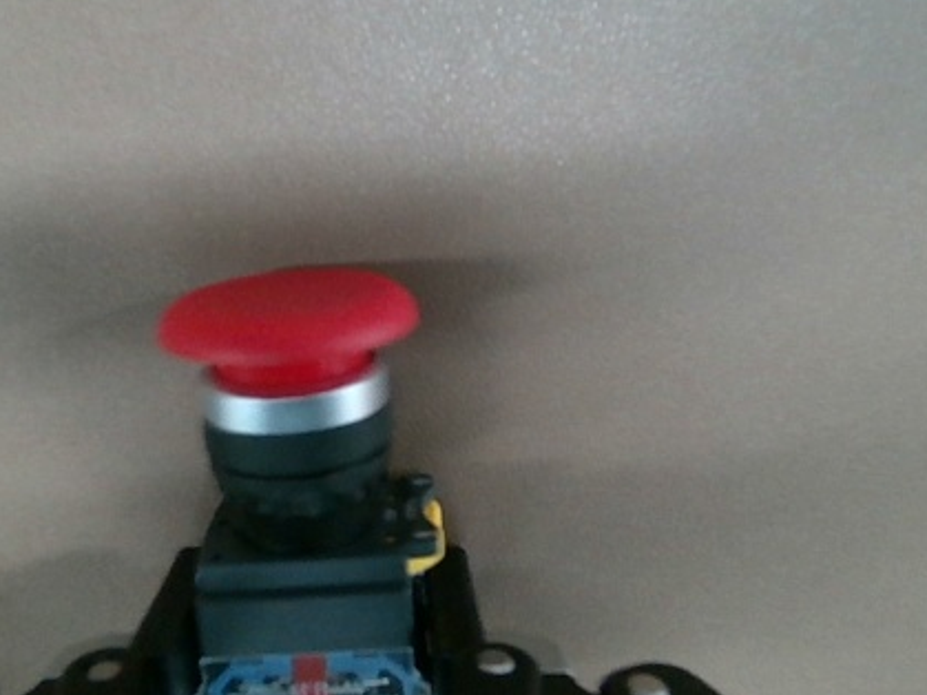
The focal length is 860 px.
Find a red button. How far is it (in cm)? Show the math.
Position in the image: (279, 333)
Opposite edges: (168, 349), (416, 314)
Size in the image = sqrt((416 - 168)^2 + (349 - 314)^2) = 250 px
True size ≈ 3.9 cm
Depth = focal length * true size / size in the image = 860 * 3.9 / 250 = 13.4 cm
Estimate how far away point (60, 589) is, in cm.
16.3
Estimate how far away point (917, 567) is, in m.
0.16
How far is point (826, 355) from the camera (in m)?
0.15
